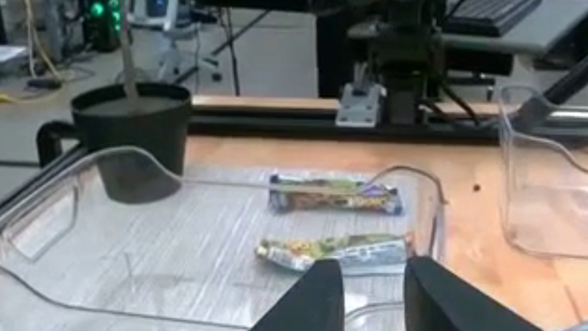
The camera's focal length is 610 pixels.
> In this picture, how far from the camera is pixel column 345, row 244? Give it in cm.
52.3
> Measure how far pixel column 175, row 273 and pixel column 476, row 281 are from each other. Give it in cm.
24.4
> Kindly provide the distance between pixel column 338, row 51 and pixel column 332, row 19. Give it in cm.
6.3
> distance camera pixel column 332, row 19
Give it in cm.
119.5
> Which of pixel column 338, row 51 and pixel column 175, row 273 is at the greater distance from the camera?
pixel column 338, row 51
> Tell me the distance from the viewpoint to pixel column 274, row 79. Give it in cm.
344.9
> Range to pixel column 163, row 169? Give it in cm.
61.8
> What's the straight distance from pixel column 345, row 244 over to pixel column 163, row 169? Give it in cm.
21.0
